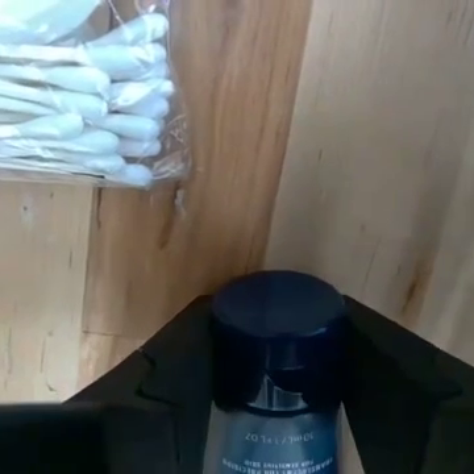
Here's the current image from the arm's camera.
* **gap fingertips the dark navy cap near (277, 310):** 0.9 inches
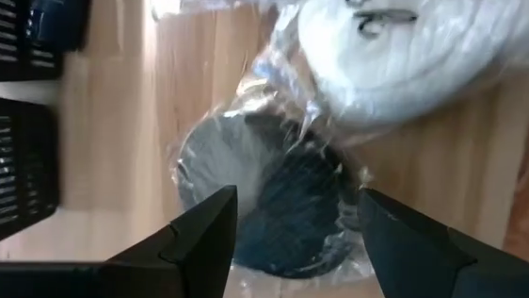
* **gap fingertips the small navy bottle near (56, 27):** 8.0 inches
